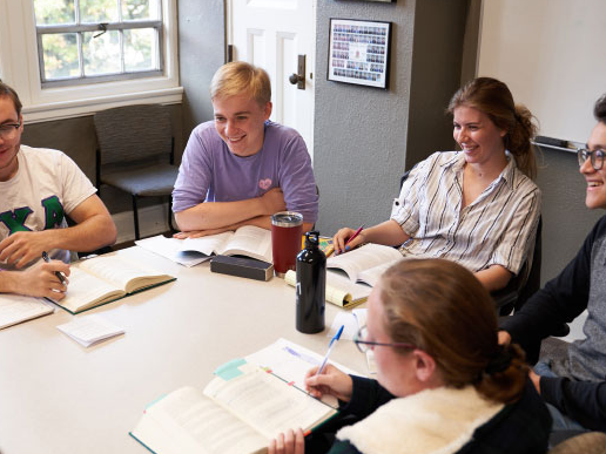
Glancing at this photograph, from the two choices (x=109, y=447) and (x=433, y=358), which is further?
(x=109, y=447)

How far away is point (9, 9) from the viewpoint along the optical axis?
3.74 meters

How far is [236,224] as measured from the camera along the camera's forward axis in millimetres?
2329

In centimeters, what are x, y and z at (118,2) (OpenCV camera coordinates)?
(-111, -134, 424)

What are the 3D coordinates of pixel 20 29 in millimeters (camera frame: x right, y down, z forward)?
(-1516, -1058, 3806)

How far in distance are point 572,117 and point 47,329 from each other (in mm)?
2264

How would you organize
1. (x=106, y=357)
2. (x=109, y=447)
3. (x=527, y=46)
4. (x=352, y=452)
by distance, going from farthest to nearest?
1. (x=527, y=46)
2. (x=106, y=357)
3. (x=109, y=447)
4. (x=352, y=452)

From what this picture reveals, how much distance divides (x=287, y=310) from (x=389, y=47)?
6.03 feet

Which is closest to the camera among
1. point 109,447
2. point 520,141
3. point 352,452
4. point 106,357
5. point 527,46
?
point 352,452

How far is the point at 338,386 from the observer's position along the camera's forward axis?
1420 mm

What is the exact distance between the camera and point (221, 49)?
4.23 metres

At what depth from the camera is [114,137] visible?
13.7 ft

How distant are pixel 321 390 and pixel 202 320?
436 mm

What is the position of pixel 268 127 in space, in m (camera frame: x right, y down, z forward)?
(-0.12, -0.35, 2.49)

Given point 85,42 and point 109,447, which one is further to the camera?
point 85,42

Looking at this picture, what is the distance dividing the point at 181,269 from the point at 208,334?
442 millimetres

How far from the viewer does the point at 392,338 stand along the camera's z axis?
1090mm

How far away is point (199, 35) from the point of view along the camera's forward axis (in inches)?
171

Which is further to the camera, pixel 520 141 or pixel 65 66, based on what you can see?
pixel 65 66

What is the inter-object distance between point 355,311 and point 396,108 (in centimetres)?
177

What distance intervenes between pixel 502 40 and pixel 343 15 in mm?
785

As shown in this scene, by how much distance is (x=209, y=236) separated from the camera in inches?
89.0

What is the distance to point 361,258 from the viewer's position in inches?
81.1
